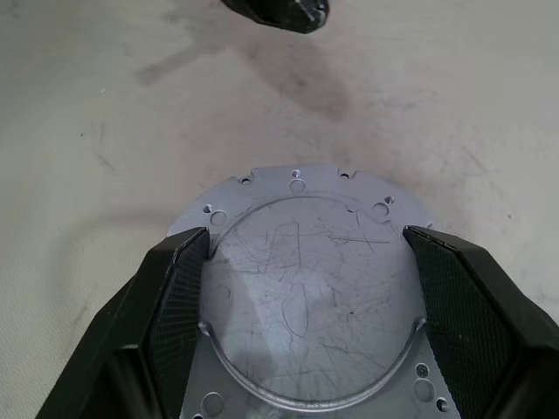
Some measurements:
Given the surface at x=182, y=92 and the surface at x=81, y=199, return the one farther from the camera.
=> My answer is the surface at x=182, y=92.
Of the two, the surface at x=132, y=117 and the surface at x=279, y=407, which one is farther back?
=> The surface at x=132, y=117 is further.
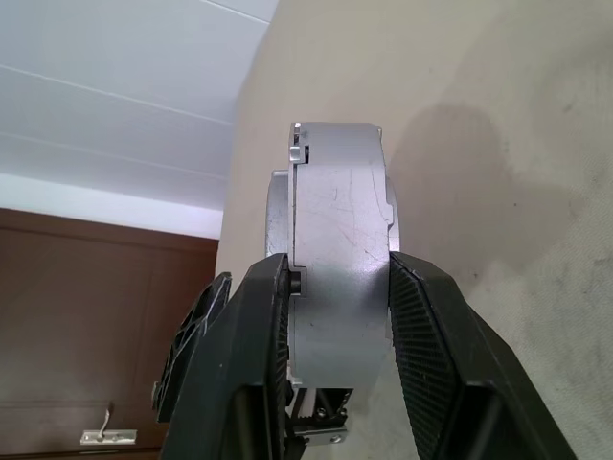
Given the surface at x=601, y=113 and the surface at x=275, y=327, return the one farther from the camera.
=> My answer is the surface at x=601, y=113.
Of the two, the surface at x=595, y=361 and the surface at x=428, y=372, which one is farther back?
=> The surface at x=595, y=361 is further.
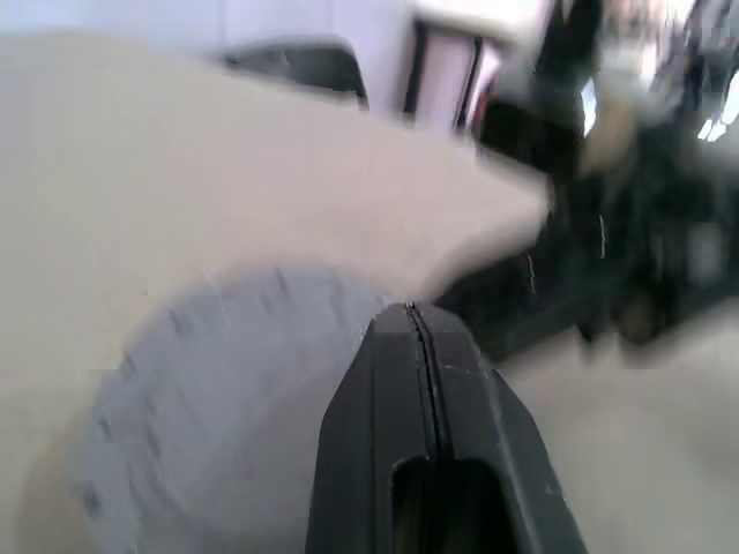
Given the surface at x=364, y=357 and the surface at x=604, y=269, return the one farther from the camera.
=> My answer is the surface at x=604, y=269.
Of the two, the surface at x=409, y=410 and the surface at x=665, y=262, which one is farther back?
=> The surface at x=665, y=262 is further.
